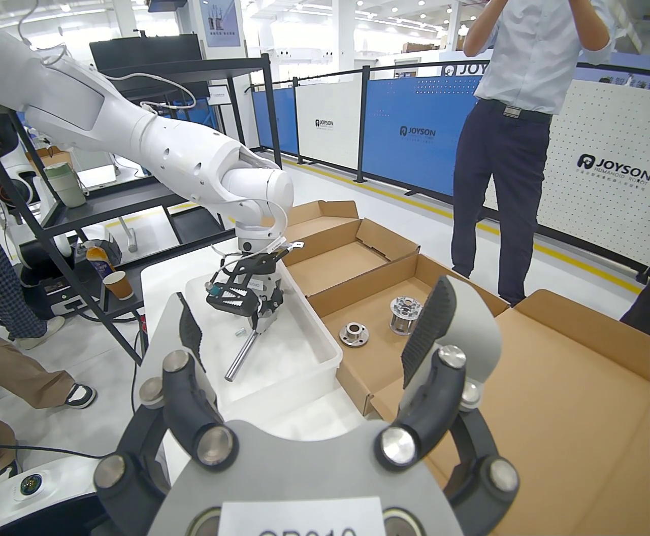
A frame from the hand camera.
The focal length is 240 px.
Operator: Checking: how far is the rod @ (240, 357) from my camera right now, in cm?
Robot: 42.0 cm.
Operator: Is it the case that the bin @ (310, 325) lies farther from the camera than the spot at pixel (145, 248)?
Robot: No.
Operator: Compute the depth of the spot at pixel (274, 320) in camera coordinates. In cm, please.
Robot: 49.7 cm.
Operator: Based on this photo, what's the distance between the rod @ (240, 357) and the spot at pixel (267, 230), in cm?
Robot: 22.2 cm.
